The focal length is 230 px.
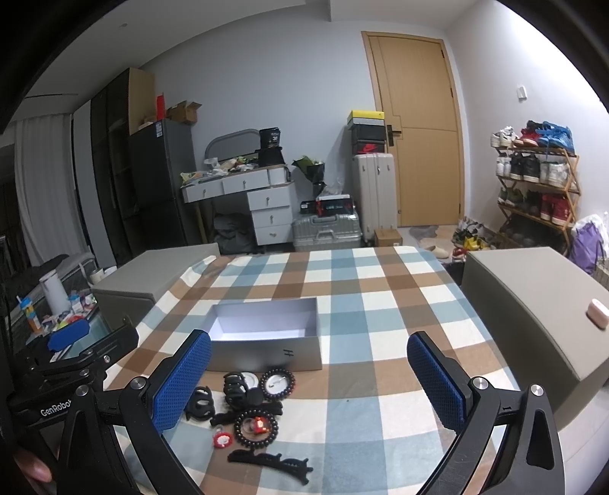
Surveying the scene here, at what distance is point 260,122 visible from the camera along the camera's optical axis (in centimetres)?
192.4

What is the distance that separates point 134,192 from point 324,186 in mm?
1971

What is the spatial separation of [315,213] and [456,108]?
1.90 metres

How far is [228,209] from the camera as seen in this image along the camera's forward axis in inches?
88.65

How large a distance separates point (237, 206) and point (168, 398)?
2.36 m

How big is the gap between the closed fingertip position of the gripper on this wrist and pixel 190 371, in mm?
70

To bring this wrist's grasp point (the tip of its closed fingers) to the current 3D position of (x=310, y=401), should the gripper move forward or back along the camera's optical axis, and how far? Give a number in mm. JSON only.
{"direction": "forward", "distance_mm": 130}

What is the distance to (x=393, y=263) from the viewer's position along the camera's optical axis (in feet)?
1.92

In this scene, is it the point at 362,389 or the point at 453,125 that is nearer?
the point at 362,389

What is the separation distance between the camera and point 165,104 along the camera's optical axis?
1.81 metres

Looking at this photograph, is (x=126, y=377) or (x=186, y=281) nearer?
(x=126, y=377)

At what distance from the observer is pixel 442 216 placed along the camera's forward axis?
2.16 metres

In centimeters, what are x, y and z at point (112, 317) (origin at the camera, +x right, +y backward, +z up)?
(-68.9, -58.6, -18.5)

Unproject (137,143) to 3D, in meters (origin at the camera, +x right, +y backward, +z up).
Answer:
(-1.657, -1.561, 1.151)

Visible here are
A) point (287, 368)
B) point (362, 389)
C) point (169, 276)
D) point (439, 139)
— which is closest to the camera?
point (362, 389)

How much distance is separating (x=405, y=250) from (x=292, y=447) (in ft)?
1.94

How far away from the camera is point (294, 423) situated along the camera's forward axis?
0.23 metres

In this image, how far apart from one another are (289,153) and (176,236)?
4.342 feet

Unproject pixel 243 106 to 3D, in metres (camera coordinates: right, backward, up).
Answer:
(-0.656, -1.856, 1.552)

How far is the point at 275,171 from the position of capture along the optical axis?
172.7 cm

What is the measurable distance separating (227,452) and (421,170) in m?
2.45

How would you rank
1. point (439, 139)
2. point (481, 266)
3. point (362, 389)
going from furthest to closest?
point (439, 139) > point (481, 266) > point (362, 389)

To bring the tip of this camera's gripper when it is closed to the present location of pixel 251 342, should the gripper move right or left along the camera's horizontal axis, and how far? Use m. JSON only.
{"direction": "left", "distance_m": 0.078}

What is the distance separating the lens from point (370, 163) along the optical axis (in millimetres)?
1575

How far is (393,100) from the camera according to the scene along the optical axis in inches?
68.59

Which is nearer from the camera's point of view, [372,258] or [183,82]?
[372,258]

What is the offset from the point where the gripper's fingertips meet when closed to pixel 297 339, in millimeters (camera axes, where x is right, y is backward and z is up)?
(-18, -156, -59)
